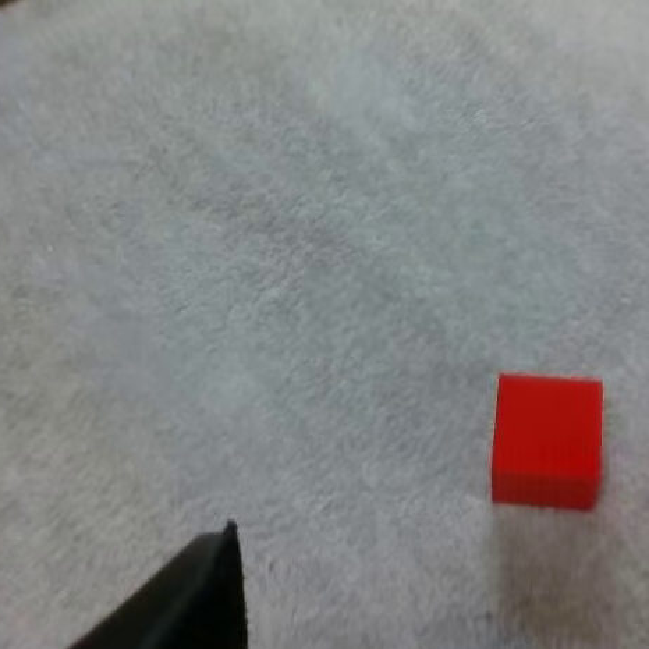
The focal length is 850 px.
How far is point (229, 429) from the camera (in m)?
0.352
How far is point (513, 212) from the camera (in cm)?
39.6
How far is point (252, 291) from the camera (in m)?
0.382
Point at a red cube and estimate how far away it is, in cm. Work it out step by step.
Pixel: (546, 439)
Opposite edges: (494, 438), (602, 445)
Span in pixels = √((602 − 494)² + (445 − 438)²) = 108 px
Actual span ≈ 3.8 cm
Distance from the camera = focal length × actual span / span in pixels = 850 × 3.8 / 108 = 29.9 cm
